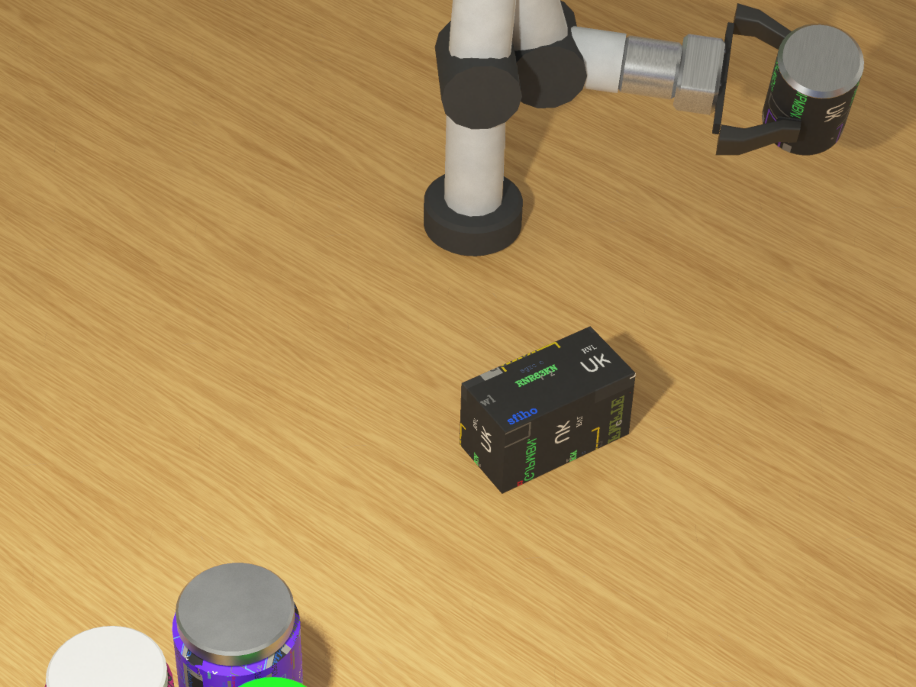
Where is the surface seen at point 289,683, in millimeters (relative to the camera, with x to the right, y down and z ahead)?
(-114, 230, 1465)

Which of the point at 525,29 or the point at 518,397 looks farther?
the point at 525,29

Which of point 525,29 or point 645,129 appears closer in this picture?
point 525,29

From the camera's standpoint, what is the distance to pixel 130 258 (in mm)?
1940

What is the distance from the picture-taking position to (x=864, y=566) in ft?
5.589

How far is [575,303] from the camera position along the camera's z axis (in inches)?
75.22

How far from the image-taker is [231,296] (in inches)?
75.09

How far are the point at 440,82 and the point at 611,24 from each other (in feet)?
1.375

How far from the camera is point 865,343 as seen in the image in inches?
74.13

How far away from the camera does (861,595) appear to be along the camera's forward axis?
1.683 metres

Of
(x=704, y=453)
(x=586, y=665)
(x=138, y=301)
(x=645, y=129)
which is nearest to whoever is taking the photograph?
(x=586, y=665)

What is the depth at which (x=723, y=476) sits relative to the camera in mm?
1768

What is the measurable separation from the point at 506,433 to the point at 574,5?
67.8 centimetres

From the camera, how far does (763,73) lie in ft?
7.063

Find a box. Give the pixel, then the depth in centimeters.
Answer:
[546,408], 171.6 centimeters

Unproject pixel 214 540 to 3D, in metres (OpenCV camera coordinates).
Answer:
(-0.192, 0.155, 1.708)

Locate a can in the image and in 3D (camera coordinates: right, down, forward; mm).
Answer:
(814, 85), at (303, -219, 1838)

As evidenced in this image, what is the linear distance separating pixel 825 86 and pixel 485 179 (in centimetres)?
30.5

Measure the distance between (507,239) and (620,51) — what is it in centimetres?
19.7
